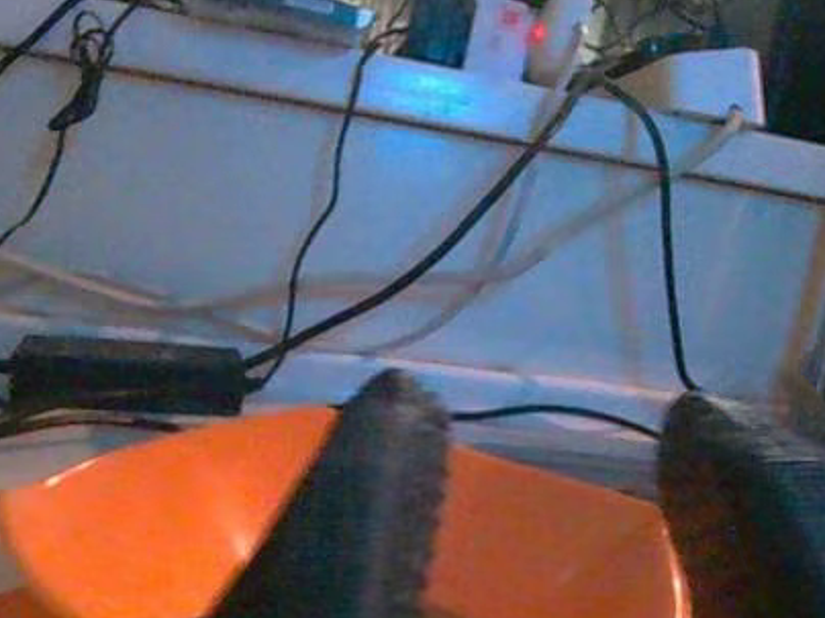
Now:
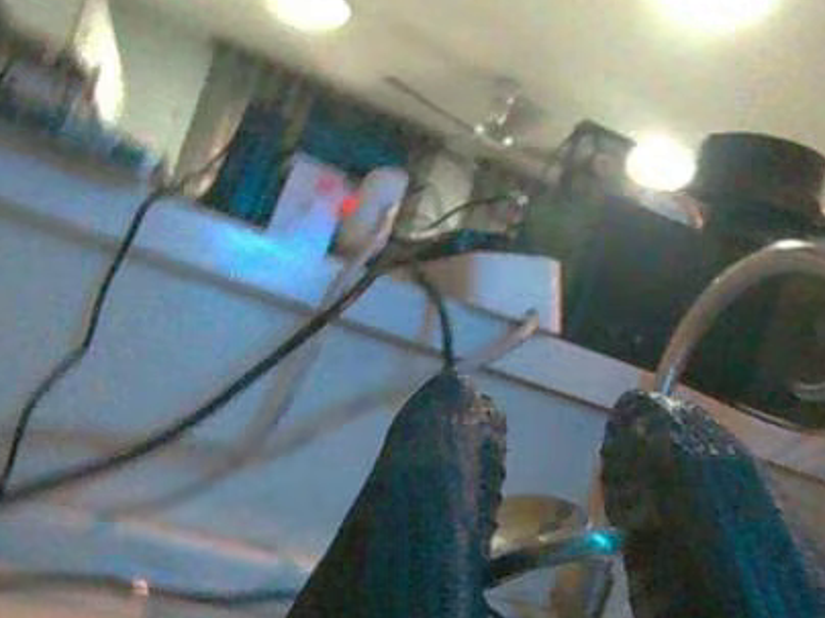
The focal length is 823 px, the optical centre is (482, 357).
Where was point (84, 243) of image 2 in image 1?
[316, 109]
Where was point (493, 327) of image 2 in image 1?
[695, 131]
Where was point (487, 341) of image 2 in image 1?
[690, 146]
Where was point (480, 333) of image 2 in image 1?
[683, 139]
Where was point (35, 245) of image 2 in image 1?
[275, 118]
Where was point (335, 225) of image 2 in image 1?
[526, 55]
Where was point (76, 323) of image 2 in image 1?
[321, 184]
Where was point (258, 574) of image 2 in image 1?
[502, 393]
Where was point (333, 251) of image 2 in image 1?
[529, 81]
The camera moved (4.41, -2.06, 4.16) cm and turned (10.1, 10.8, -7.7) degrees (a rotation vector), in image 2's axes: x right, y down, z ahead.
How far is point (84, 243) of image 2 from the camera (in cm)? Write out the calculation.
Same point in image 1: (316, 109)
Lens distortion: small
With the camera's turn undone = (316, 109) rotated by (-10.1, -10.8, 7.7) degrees = (183, 221)
Disparity in x = 183 − 84 = 99 px
Pixels from centre = 183 − 482 = -299 px
Depth = (focal length × move right − pixels from centre × move ahead) ÷ disparity = (823 × 4.41 − (-299) × 4.16) ÷ 99 = (3629.43 − (-1243.84)) ÷ 99 = 4873.27 ÷ 99 = 49.2 cm
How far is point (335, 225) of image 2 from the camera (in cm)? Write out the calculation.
Same point in image 1: (526, 55)
Lens distortion: small
With the camera's turn undone = (526, 55) rotated by (-10.1, -10.8, 7.7) degrees = (401, 208)
Disparity in x = 401 − 335 = 66 px
Pixels from centre = 401 − 482 = -81 px
Depth = (focal length × move right − pixels from centre × move ahead) ÷ disparity = (823 × 4.41 − (-81) × 4.16) ÷ 66 = (3629.43 − (-336.96)) ÷ 66 = 3966.39 ÷ 66 = 60.1 cm
